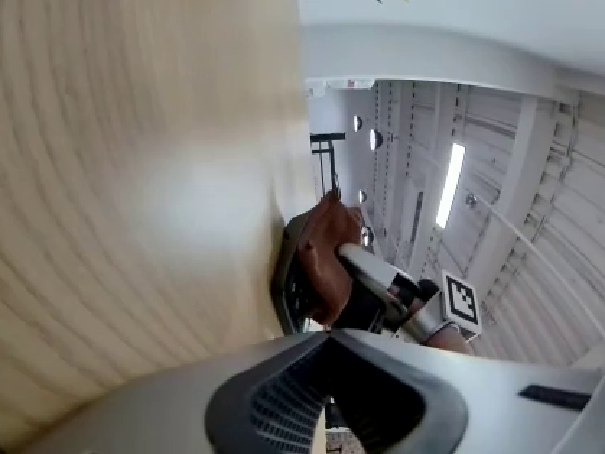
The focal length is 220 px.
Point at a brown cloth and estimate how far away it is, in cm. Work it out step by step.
Pixel: (334, 224)
Edge pixels: (315, 320), (337, 192)
Size in the image = sqrt((337 - 315)^2 + (320 - 192)^2) = 130 px
True size ≈ 15.6 cm
Distance from the camera = focal length * true size / size in the image = 220 * 15.6 / 130 = 26.4 cm
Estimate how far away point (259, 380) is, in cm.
6.4
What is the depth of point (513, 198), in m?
1.77
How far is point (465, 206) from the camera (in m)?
2.99
